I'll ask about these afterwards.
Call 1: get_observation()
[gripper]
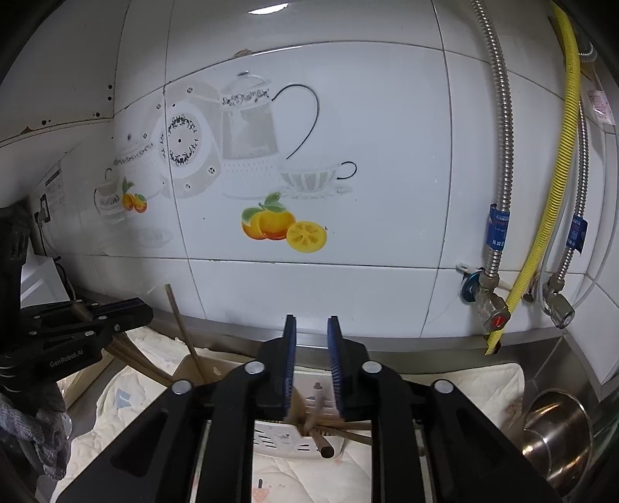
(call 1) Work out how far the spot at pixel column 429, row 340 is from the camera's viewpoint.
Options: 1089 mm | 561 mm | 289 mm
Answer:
289 mm
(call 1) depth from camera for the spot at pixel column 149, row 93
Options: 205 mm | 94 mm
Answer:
205 mm
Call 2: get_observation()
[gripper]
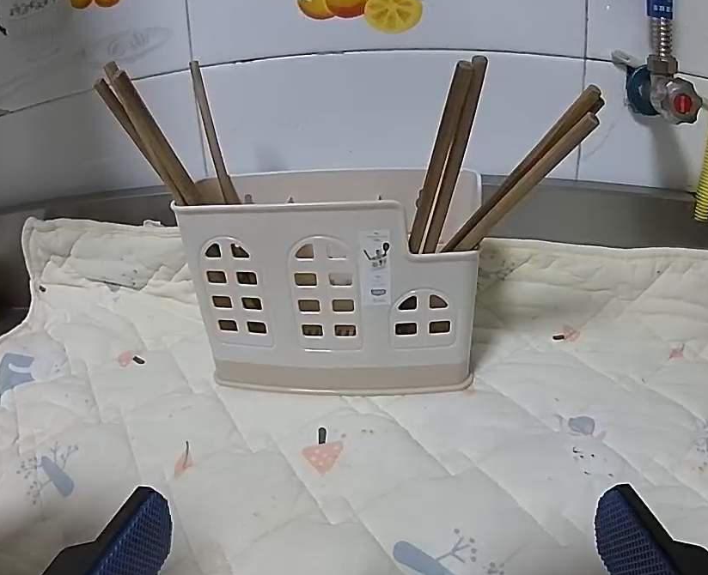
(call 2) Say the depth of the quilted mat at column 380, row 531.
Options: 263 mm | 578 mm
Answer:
263 mm
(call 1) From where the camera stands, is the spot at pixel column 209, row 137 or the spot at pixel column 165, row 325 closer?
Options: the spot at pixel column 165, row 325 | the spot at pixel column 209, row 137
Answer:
the spot at pixel column 209, row 137
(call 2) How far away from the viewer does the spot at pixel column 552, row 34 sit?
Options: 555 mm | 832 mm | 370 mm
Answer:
370 mm
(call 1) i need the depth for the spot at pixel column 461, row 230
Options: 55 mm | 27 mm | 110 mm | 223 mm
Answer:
223 mm
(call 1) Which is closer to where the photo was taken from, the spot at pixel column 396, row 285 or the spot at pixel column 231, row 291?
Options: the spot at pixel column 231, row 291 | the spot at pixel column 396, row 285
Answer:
the spot at pixel column 396, row 285
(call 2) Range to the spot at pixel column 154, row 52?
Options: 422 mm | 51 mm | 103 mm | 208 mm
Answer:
422 mm
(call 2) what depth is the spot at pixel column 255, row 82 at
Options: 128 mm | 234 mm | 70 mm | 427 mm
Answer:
427 mm
